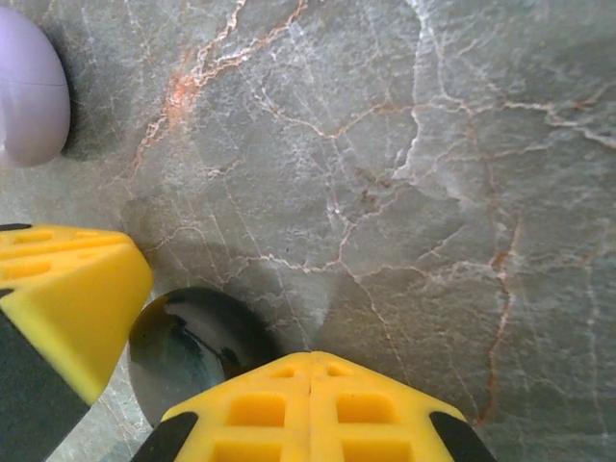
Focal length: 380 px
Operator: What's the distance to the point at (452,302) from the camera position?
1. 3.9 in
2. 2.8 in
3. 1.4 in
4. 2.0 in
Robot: 2
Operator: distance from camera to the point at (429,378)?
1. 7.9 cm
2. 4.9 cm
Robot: 1
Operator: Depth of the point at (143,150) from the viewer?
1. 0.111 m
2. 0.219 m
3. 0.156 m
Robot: 1
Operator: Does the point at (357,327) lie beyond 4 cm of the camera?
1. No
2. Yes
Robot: 2
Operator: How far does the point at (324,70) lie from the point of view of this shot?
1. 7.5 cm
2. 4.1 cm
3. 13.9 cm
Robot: 1
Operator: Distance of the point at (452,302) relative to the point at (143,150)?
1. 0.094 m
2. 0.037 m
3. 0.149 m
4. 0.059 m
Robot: 1
